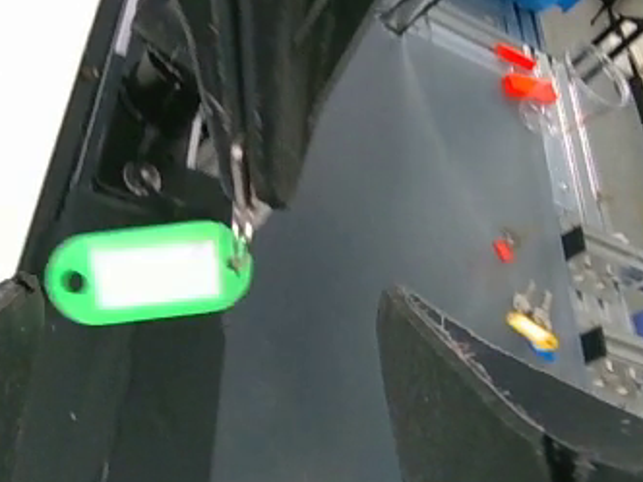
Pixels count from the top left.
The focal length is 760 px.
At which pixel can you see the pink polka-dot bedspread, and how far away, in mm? Not visible.
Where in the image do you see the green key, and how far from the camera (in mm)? (x=148, y=273), 167 millimetres
